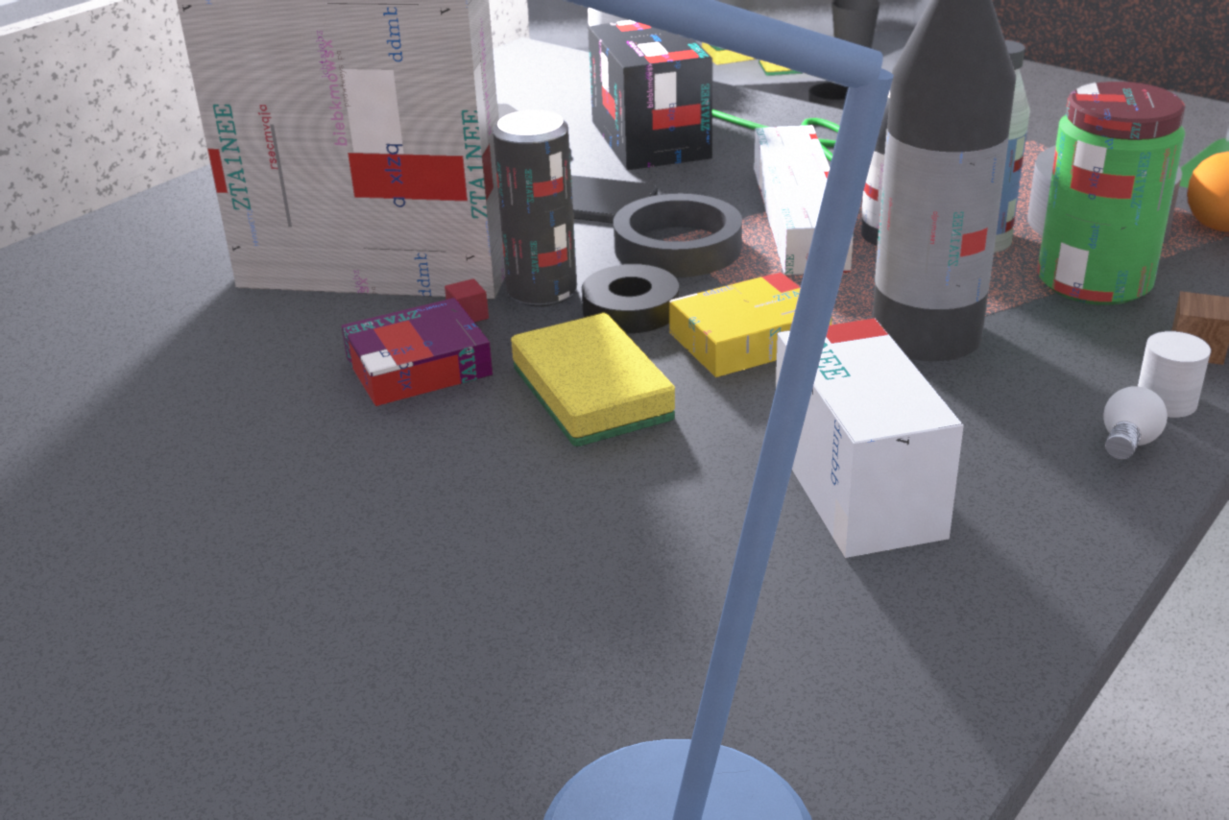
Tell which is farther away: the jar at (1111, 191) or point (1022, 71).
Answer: point (1022, 71)
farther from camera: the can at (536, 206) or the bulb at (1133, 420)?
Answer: can
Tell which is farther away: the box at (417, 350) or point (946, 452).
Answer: box at (417, 350)
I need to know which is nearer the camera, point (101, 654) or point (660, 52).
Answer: point (101, 654)
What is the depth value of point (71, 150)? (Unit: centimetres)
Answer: 114.0
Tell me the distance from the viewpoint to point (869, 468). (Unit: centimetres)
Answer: 71.8
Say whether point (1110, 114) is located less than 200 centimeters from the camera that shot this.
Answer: Yep.
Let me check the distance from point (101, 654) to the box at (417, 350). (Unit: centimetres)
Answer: 29.0
